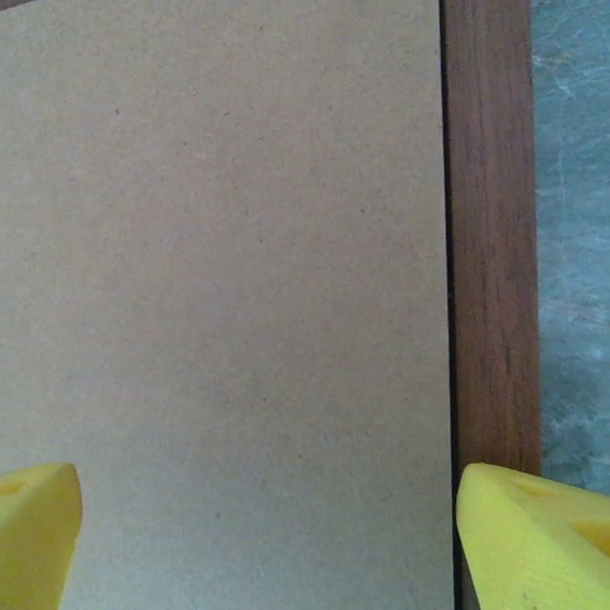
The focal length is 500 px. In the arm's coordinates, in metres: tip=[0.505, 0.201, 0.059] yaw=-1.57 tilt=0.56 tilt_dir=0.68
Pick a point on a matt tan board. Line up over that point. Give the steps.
Matt tan board: at (151, 263)
Going straight down, the gripper lands at: (318, 438)
Gap right in the image ≈ -0.048 m
Gap up in the image ≈ 0.045 m
Image right, in the arm's axes = (cos(yaw), sin(yaw)) = (cos(-1.57), sin(-1.57)) = (0.001, -1.000)
Image up, in the arm's axes = (-sin(yaw), cos(yaw)) = (1.000, 0.001)
Move = gap right × image right + gap up × image up = -0.048 × (0.001, -1.000) + 0.045 × (1.000, 0.001) = (0.045, 0.048) m
Target = tip + move = (0.505, 0.201) + (0.045, 0.048) = (0.550, 0.249) m
Distance to move = √(0.045² + 0.048²) = 0.066 m
Lined up before moving (within 0.02 m)? 0.066 ≥ 0.02, so no
